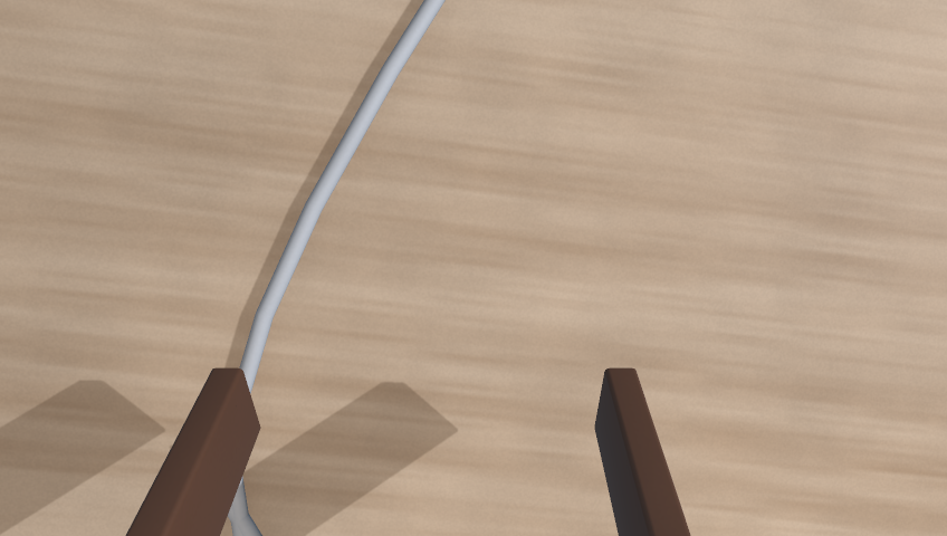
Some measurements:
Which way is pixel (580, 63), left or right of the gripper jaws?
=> right
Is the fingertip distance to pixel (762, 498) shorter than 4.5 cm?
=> no
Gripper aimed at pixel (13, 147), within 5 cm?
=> no
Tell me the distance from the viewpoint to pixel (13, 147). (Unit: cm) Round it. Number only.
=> 15
